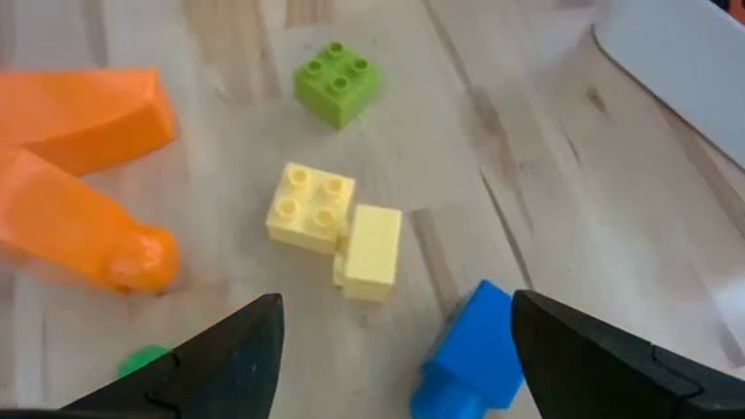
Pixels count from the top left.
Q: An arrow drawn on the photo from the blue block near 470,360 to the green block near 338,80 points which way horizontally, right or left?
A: Left
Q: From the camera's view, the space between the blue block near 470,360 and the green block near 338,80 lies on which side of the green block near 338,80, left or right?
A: Right
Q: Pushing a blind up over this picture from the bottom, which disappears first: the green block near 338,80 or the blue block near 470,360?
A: The blue block
